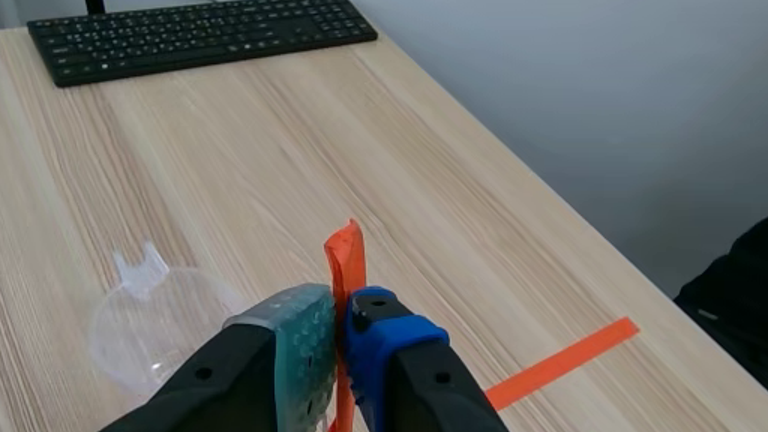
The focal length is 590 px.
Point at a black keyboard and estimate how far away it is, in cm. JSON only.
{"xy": [86, 50], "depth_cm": 64.9}
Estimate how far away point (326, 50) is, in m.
0.770
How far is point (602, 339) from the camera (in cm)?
53.8
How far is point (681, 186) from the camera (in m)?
1.004
